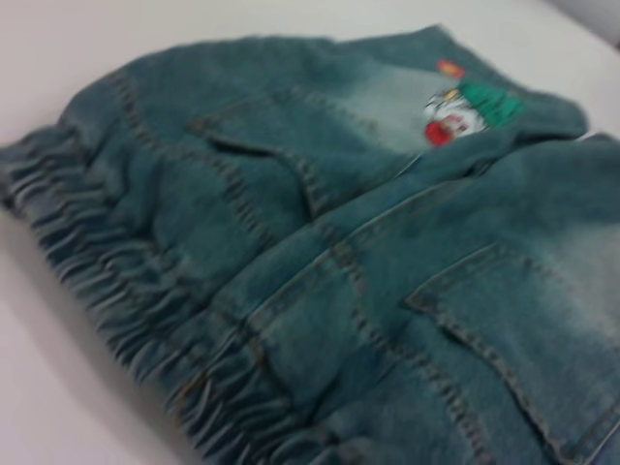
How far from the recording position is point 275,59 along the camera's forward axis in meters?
0.427

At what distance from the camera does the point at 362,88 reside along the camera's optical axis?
1.501 ft

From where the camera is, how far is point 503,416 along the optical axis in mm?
272

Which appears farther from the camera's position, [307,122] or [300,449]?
[307,122]

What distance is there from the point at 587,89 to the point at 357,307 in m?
0.538

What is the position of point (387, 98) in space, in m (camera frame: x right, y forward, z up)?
(0.066, 0.465, 0.108)

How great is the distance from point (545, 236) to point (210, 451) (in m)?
0.283

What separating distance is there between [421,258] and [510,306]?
0.184 feet

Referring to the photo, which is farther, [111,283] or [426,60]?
[426,60]

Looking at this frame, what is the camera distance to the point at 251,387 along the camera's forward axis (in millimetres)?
240

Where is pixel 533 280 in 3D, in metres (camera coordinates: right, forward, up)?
(0.140, 0.363, -0.028)

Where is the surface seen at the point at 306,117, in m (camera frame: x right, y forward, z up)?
(0.002, 0.400, 0.080)

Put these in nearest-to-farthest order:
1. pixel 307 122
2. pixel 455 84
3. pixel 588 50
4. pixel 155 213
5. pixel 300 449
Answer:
pixel 300 449
pixel 155 213
pixel 307 122
pixel 455 84
pixel 588 50

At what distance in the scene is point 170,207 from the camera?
28.9cm

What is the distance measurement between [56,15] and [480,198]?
12.23 inches

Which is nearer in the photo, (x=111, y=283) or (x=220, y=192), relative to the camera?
(x=111, y=283)

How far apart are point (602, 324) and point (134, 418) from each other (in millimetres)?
278

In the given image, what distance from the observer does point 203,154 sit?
1.045 ft

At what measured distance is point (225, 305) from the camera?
26.0cm

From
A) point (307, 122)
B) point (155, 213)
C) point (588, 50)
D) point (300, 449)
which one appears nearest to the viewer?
point (300, 449)

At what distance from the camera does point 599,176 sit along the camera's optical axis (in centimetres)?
50.0

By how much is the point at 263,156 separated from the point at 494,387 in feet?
0.555

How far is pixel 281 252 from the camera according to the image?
287mm
